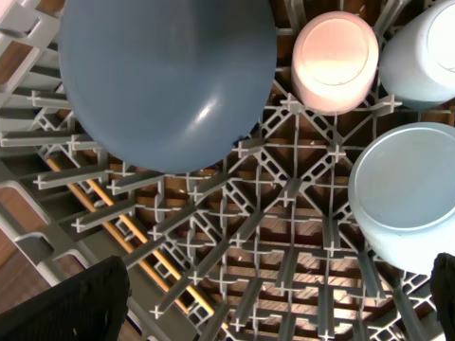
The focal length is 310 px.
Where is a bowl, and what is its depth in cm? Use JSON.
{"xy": [167, 62], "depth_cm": 22.0}
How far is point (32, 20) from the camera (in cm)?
26.9
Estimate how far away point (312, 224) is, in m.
0.328
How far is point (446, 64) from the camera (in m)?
0.195
